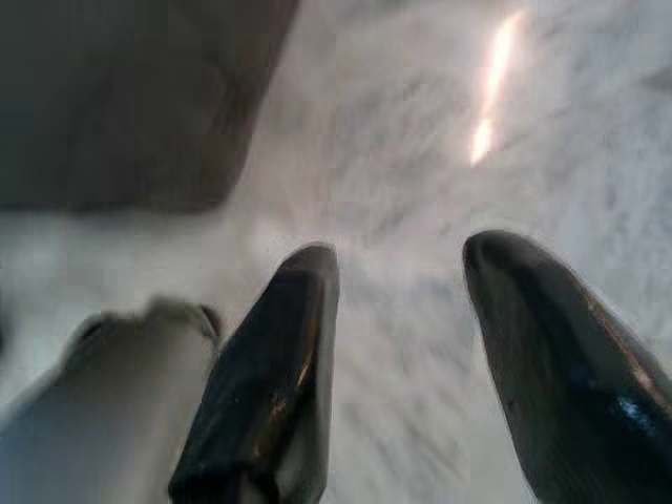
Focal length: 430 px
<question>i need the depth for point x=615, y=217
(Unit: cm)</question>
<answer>Approx. 76.3 cm</answer>
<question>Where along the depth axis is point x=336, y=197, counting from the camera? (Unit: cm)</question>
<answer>Approx. 66.3 cm</answer>
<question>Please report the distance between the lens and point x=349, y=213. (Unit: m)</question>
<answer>Approx. 0.668 m</answer>
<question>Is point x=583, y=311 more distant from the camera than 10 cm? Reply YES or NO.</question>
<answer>NO</answer>
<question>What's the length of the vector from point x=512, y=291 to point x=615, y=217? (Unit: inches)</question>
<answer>Approx. 33.2 in</answer>
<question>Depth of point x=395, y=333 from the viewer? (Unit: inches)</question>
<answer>Approx. 26.4 in</answer>
